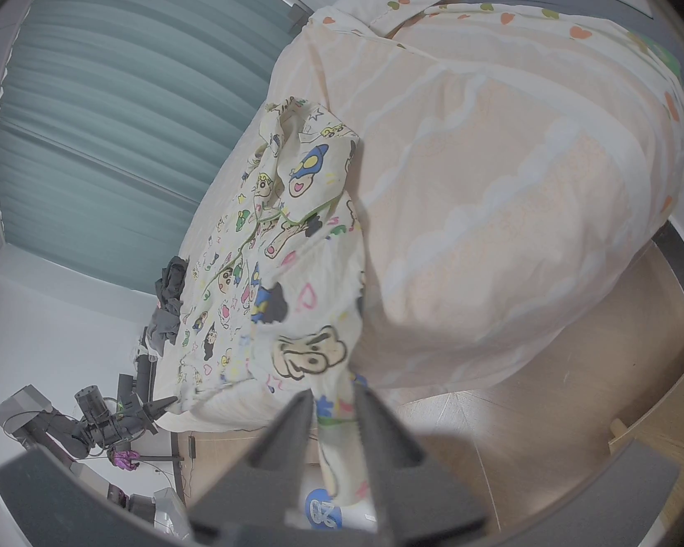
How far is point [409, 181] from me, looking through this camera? Point [409, 181] appears at a camera distance of 14.8 cm.
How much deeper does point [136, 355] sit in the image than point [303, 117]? Relative to point [303, 117], point [136, 355] is further back by 148.8 cm.
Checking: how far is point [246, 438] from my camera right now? The distance between the camera and point [246, 438] comes out to 92.3 cm.
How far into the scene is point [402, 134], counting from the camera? The image puts point [402, 134] at a depth of 16.4 cm.
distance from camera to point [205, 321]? The image puts point [205, 321] at a depth of 36.1 cm.
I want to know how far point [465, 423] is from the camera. Along the camera's viewing axis, point [465, 423] is 38.9 cm out.
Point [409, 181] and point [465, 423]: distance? The distance of point [409, 181] from point [465, 423] is about 52.8 cm.
